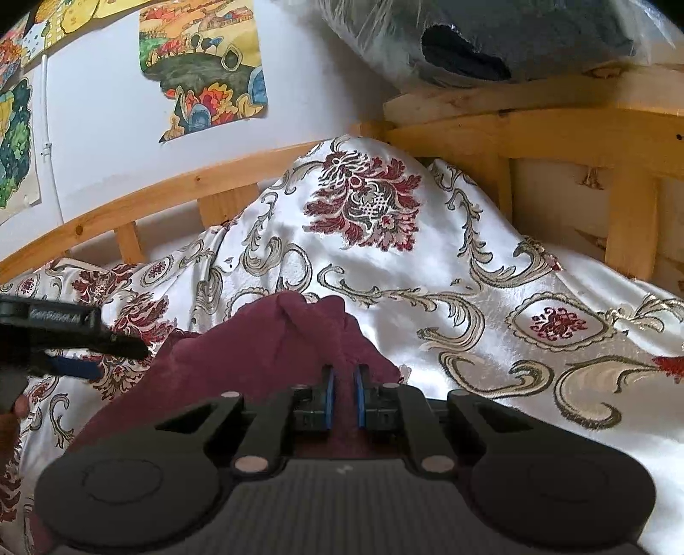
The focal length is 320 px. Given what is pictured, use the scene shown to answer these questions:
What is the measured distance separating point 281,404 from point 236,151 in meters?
0.632

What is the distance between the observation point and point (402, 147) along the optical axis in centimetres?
50.7

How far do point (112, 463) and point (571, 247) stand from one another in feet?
1.196

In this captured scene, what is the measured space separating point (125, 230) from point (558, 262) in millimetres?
687

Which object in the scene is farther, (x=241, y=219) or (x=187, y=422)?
(x=241, y=219)

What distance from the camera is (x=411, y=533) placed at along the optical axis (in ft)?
0.123

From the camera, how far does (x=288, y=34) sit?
50.0 cm

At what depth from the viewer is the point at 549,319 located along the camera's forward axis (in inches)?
7.29

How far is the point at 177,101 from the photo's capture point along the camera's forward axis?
49.8cm

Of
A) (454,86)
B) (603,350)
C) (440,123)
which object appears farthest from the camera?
(440,123)

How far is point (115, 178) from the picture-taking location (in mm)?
512

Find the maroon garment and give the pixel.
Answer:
[265,342]

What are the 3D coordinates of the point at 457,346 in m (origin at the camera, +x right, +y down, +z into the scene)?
(0.074, 0.033, 0.199)

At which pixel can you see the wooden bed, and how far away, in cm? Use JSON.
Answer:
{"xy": [556, 132], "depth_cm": 21.2}

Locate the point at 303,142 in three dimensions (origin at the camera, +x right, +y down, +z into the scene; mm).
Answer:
(-91, -327, 609)

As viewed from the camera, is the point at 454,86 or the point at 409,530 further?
the point at 454,86

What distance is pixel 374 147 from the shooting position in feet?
1.395

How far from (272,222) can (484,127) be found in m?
0.298

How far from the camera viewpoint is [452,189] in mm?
365
